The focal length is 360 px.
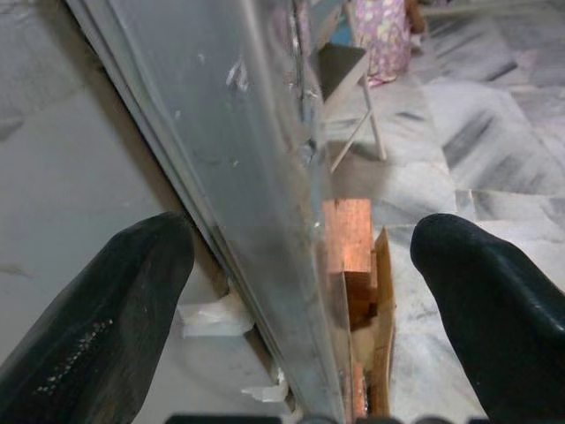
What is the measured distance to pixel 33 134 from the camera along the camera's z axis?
93 mm

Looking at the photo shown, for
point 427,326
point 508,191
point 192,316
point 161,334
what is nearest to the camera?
point 161,334

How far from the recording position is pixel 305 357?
218 millimetres

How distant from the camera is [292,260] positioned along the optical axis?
13.6 centimetres

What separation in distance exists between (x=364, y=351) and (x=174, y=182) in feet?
2.556

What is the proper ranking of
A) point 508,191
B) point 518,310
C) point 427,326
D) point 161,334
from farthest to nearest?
point 508,191, point 427,326, point 161,334, point 518,310

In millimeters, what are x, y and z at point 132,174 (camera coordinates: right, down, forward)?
(-44, -11, 103)

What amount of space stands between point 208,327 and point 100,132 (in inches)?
4.46

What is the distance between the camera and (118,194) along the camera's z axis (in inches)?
4.25

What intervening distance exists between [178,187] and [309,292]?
7.8 cm

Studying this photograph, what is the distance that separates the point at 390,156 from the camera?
1172 mm

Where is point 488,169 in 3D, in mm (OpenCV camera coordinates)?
(608, -127, 1077)

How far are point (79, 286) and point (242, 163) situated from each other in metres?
0.050

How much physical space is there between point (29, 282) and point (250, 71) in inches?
4.86

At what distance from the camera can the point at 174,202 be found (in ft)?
0.379

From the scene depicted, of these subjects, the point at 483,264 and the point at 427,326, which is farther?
the point at 427,326

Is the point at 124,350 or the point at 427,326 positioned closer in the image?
the point at 124,350

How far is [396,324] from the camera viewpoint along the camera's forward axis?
83.6 cm

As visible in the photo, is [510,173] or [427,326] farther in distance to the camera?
[510,173]

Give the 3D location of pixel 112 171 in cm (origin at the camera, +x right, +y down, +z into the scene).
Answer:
(-4.9, -1.1, 10.2)

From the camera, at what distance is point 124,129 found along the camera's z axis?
94 millimetres

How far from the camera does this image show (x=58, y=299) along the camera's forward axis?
6.4 centimetres

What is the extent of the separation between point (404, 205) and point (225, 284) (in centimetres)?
94.9
